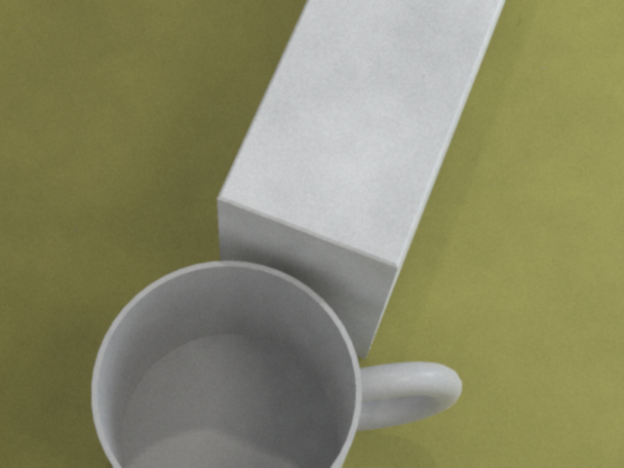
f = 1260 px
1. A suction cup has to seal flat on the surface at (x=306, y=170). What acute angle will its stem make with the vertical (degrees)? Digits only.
0
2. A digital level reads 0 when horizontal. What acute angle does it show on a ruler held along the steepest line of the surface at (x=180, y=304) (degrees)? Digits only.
90
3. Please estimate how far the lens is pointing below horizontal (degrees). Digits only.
69
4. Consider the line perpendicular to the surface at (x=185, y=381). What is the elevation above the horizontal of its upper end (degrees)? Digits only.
90
